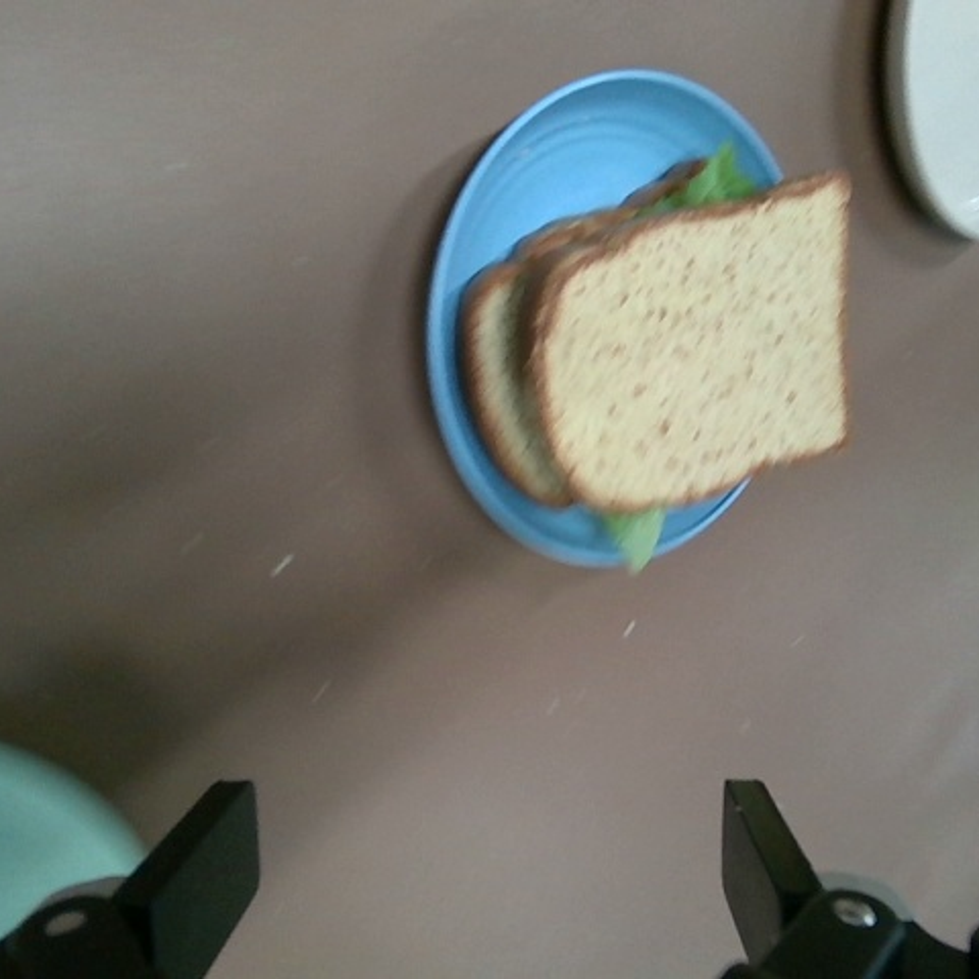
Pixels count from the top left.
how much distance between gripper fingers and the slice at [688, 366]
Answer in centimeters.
19.3 cm, roughly.
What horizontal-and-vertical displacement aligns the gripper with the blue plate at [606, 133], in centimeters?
3.6 cm to the right and 19.6 cm up should do it.
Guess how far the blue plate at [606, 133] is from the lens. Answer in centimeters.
Somewhere near 32.0 cm.
